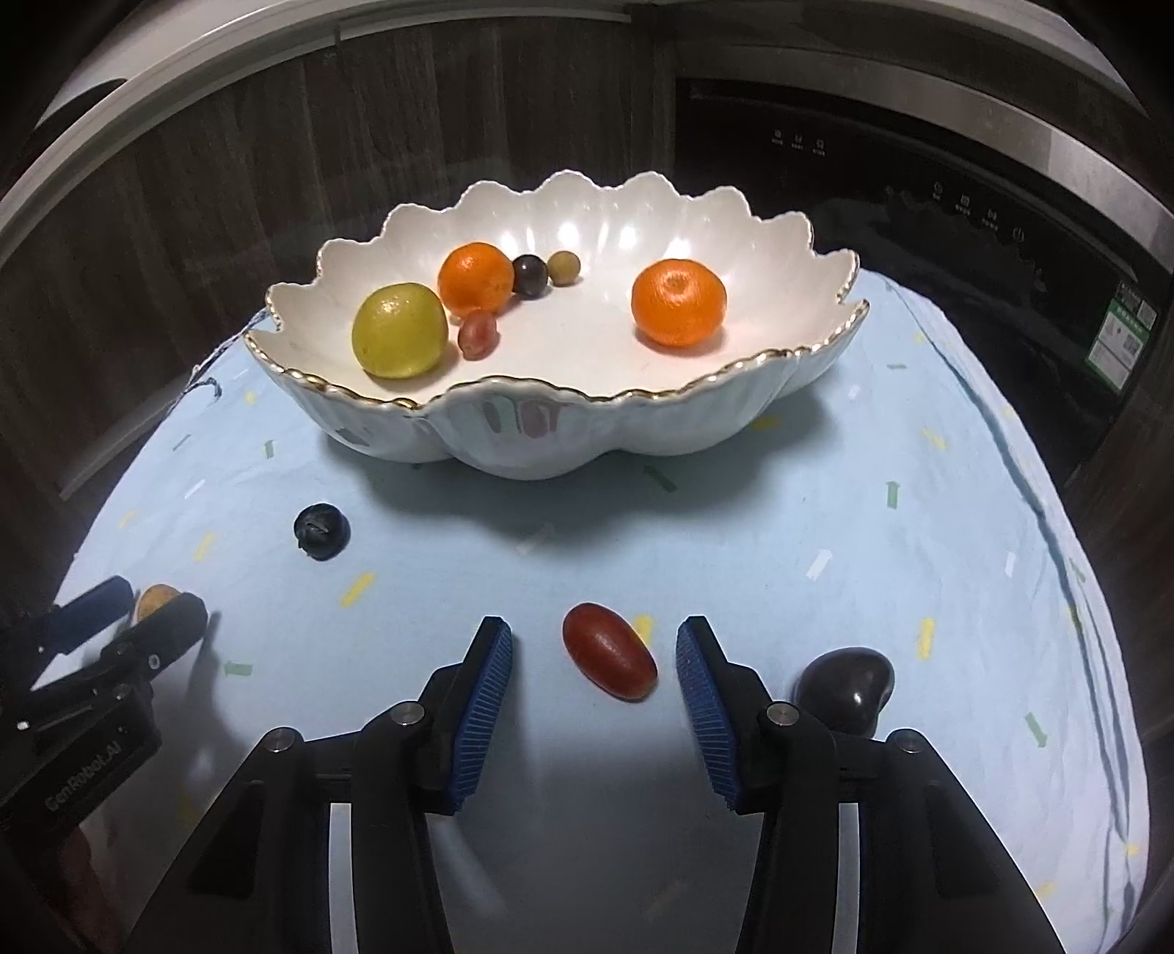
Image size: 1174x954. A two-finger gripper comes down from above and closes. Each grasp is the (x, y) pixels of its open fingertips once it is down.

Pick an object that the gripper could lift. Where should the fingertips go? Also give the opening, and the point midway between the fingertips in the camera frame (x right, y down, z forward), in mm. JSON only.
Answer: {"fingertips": [[553, 701], [658, 611]], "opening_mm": 40, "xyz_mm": [4, 41, 121]}

